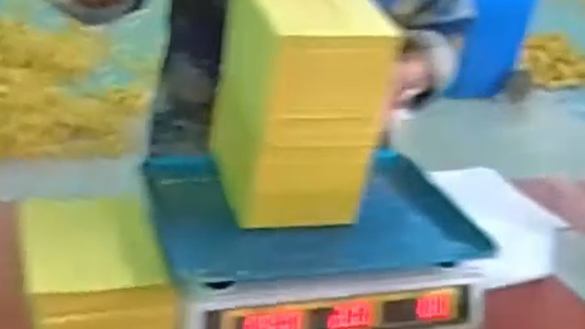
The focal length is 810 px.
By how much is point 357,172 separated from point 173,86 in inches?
15.98

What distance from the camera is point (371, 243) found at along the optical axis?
0.847 meters

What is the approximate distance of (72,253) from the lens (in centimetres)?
71.0

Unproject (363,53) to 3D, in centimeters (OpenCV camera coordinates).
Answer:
(6.4, -10.0, 73.3)

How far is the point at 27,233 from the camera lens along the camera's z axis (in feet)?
2.382

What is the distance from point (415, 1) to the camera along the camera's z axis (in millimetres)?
1135

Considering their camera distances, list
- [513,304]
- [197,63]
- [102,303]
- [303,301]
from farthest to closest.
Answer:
[197,63], [513,304], [303,301], [102,303]

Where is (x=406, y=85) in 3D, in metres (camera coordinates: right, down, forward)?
(0.156, -0.109, 1.110)

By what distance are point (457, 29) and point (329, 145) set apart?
543mm

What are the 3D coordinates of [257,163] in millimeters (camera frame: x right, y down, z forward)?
(-32, -1, 751)

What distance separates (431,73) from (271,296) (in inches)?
20.79

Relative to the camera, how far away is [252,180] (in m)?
0.758

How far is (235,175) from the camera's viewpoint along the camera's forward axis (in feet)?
2.742

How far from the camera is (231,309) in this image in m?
0.717

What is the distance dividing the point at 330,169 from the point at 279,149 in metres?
0.062

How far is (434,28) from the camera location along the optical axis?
1.183 m

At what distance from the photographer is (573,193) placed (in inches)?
46.35

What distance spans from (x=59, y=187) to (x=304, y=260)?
2.170 meters

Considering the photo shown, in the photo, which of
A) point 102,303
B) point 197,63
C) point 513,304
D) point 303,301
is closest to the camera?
point 102,303

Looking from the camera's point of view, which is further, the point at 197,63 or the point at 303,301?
the point at 197,63

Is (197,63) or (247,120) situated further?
(197,63)

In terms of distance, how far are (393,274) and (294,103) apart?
0.692 feet

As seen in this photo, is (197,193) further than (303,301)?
Yes
